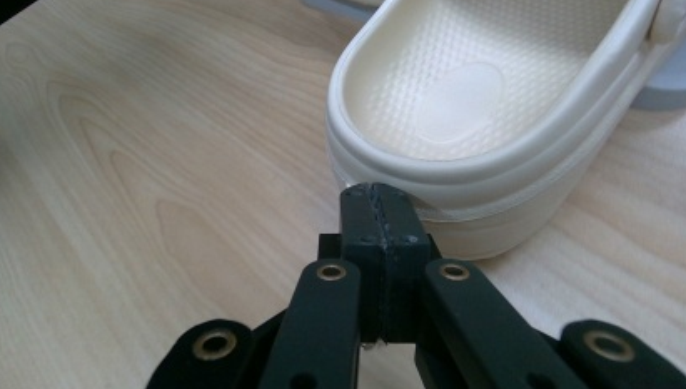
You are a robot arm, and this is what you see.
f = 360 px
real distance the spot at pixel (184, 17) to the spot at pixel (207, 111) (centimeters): 11
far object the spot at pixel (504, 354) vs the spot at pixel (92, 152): spot at pixel (92, 152)
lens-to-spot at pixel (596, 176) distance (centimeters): 15
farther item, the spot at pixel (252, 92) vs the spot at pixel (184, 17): spot at pixel (184, 17)
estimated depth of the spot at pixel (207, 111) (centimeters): 22
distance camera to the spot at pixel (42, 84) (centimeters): 28
